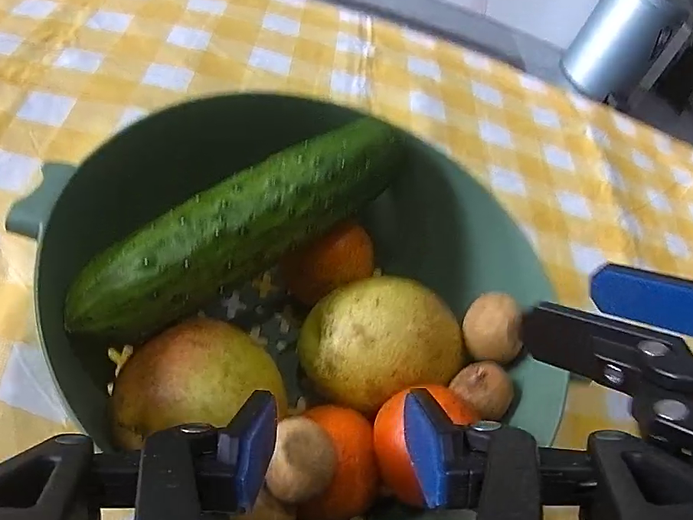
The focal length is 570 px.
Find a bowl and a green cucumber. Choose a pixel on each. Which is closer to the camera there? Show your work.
Bowl: pixel (436, 227), depth ≈ 27.5 cm
Green cucumber: pixel (215, 241), depth ≈ 19.9 cm
Comparison: 19.9 < 27.5
Answer: green cucumber
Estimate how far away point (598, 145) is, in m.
0.495
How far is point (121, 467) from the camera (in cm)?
9.4
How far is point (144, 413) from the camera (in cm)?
17.3
